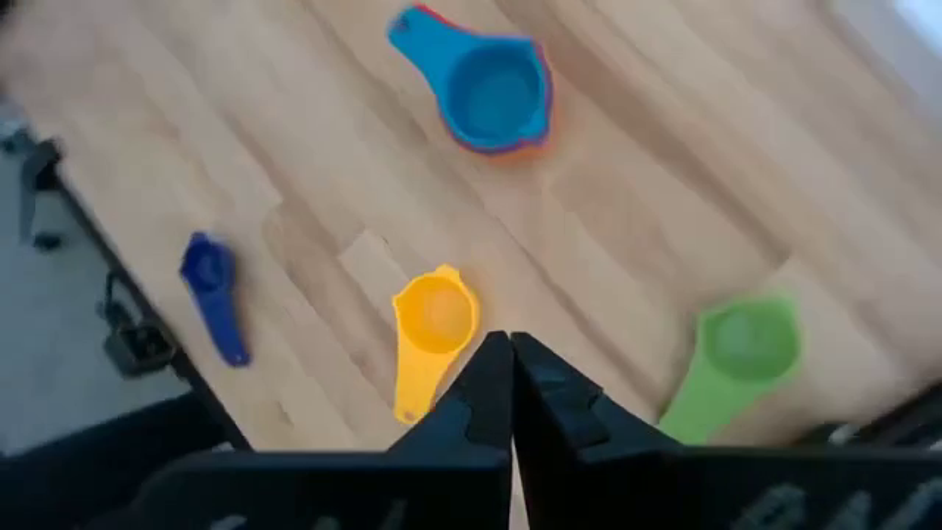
Suppose the yellow cup at 436,302 gets towed away from the green cup at 746,355. Which side of the yellow cup at 436,302 is at the back, left or right?
(A) left (B) right

B

Tracing a straight line with your finger from the yellow cup at 436,302 toward the green cup at 746,355, do you move right or left?
(A) right (B) left

A

